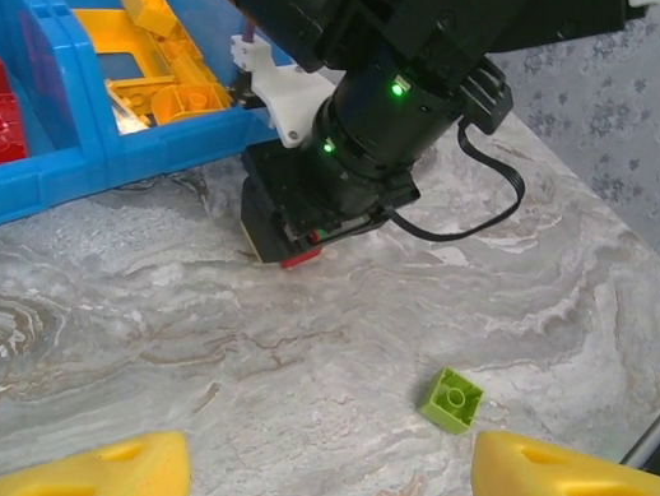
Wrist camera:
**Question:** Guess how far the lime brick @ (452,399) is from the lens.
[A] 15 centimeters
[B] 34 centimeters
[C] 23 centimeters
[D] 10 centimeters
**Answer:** B

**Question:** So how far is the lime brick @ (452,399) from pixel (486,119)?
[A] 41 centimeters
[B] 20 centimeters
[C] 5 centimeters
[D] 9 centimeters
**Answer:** B

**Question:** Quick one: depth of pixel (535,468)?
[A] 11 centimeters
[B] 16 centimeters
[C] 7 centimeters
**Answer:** C

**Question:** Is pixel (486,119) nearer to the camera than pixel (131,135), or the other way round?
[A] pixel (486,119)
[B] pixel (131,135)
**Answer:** A

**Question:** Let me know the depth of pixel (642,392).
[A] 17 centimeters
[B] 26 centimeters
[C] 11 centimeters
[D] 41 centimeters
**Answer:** D

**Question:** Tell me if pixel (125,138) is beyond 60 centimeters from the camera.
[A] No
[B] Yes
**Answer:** A

